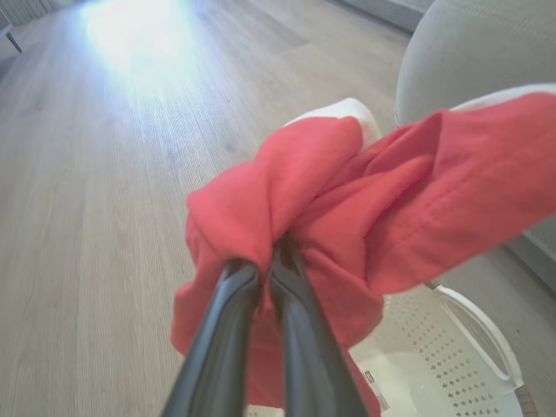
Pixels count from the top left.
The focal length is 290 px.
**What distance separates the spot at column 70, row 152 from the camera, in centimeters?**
94 centimeters

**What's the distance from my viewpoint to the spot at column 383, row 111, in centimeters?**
80 centimeters

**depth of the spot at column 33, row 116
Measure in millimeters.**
1170 millimeters

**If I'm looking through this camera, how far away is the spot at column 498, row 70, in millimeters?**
336 millimeters

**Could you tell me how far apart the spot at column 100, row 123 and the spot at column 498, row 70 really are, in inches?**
46 inches

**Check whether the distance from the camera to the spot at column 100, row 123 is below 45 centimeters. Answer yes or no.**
No

